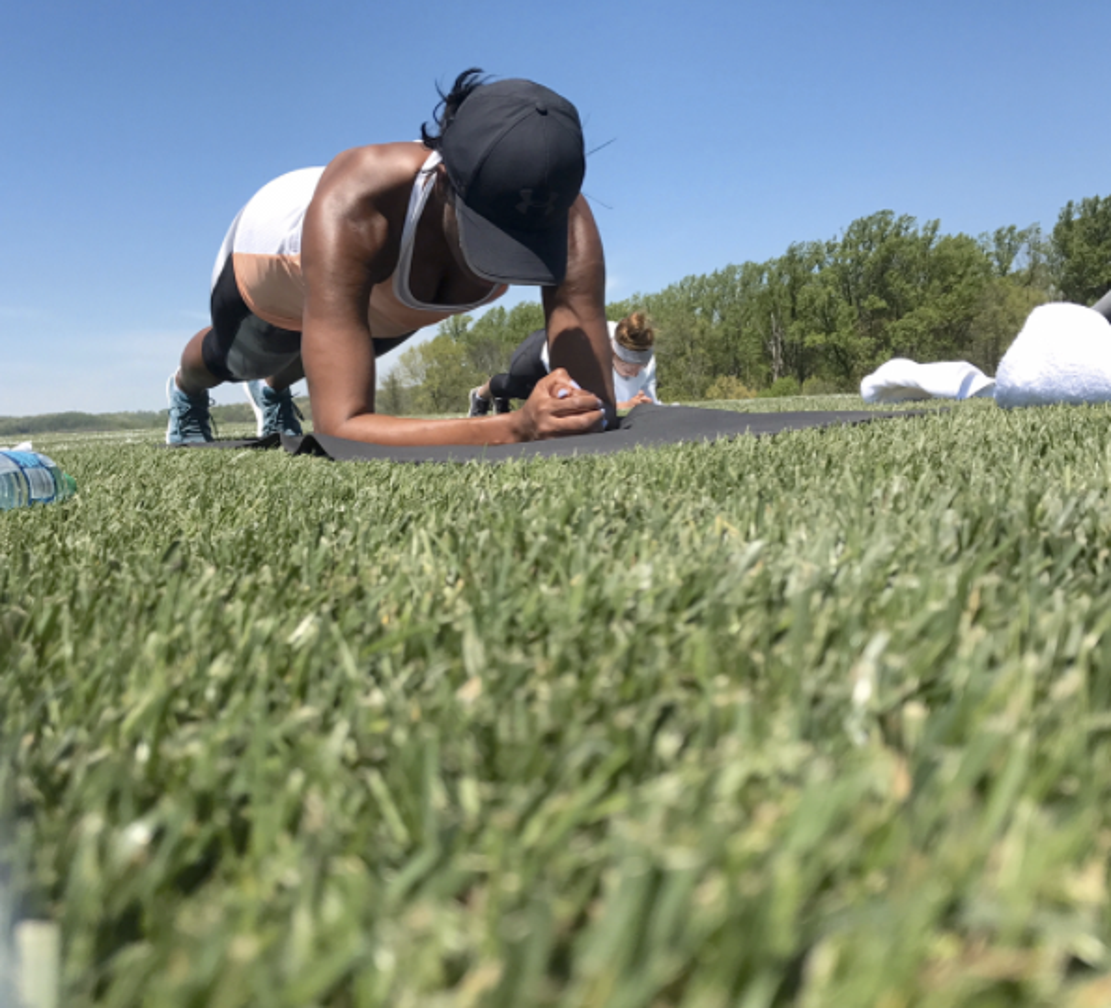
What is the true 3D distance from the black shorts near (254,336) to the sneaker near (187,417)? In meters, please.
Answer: roughly 0.48 m
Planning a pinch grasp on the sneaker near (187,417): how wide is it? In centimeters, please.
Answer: roughly 12 cm
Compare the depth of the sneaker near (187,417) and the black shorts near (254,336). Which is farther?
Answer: the sneaker
